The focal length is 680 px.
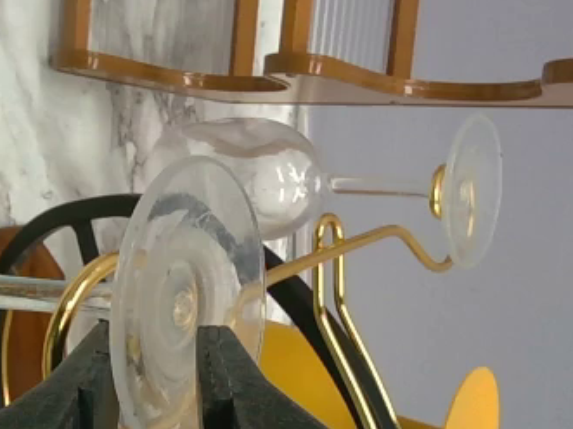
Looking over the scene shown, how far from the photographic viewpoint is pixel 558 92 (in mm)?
359

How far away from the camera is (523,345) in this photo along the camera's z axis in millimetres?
619

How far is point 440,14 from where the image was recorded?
61.4cm

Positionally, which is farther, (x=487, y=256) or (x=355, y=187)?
(x=487, y=256)

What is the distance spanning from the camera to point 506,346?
627mm

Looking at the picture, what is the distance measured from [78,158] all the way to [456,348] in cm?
39.5

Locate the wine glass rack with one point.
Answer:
(341,274)

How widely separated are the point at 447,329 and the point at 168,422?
537 millimetres

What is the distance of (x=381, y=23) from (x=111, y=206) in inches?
9.76

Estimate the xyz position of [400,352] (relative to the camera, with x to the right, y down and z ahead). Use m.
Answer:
(0.110, 0.136, 0.685)

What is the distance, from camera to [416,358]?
67.7 centimetres

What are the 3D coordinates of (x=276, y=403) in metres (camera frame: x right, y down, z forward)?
(-0.002, 0.027, 0.096)

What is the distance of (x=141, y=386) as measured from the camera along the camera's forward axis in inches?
5.58

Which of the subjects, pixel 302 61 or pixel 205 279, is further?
pixel 302 61

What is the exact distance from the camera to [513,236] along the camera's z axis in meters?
0.610

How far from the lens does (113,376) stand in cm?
12.1

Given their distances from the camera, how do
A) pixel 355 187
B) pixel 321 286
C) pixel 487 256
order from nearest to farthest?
1. pixel 321 286
2. pixel 355 187
3. pixel 487 256

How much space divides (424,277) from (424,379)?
0.333 ft
